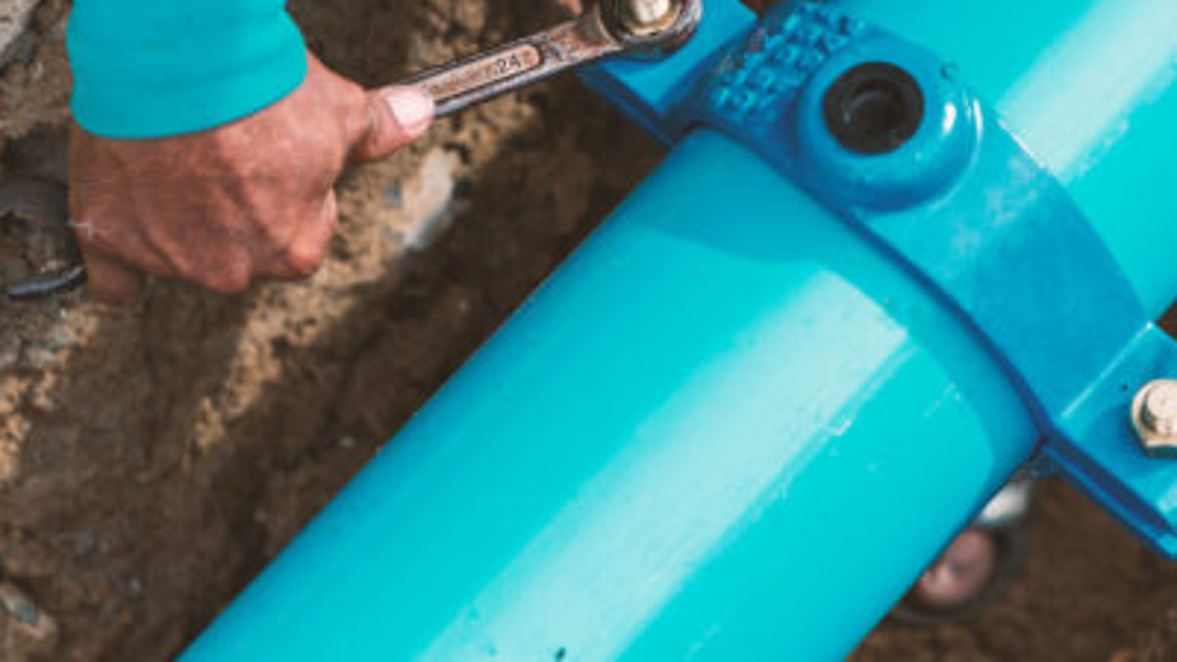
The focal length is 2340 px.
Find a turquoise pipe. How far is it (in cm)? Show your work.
Position in the image: (660, 451)
Endpoints: (195, 651), (960, 328)
Span in pixels = √((960 − 195)² + (651 − 328)²) = 830 px
Real span ≈ 28.0 cm
Distance = focal length × real span ÷ span in pixels = 2340 × 28.0 ÷ 830 = 78.9 cm
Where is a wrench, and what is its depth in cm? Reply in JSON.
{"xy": [572, 42], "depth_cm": 86.5}
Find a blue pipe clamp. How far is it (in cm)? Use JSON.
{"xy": [966, 236], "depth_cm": 78.7}
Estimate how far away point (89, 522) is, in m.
1.023
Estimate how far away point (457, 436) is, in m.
0.796
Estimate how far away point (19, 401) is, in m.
0.982
